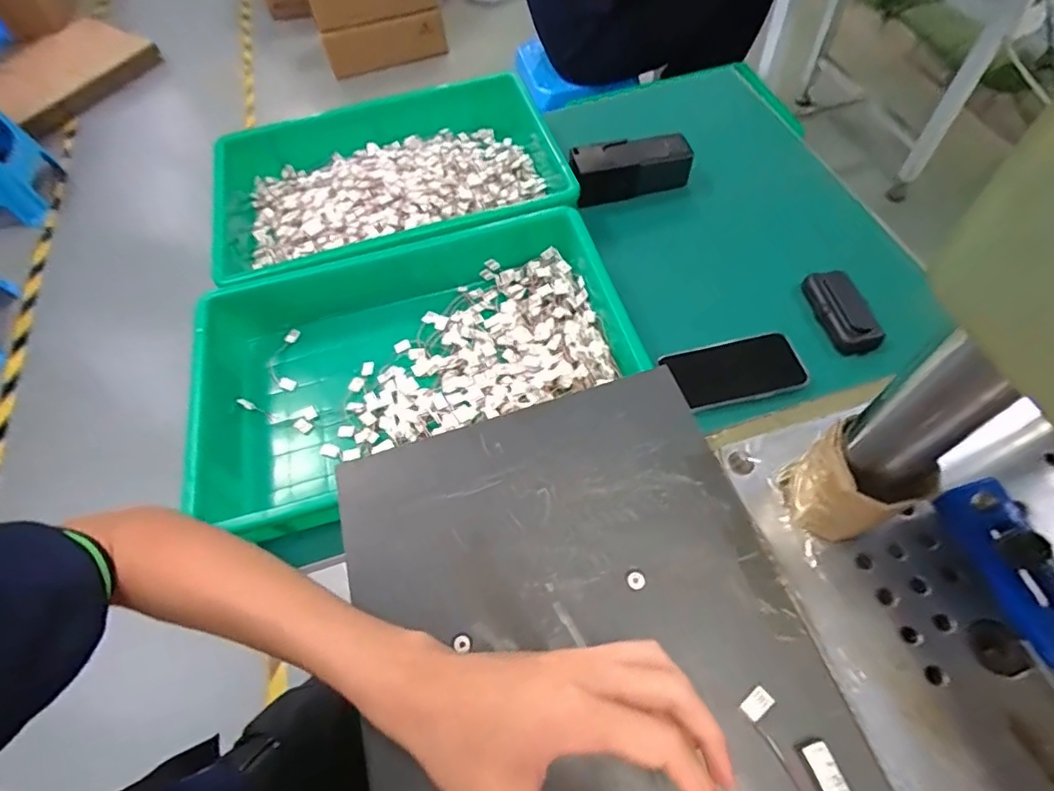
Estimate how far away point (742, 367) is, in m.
0.573
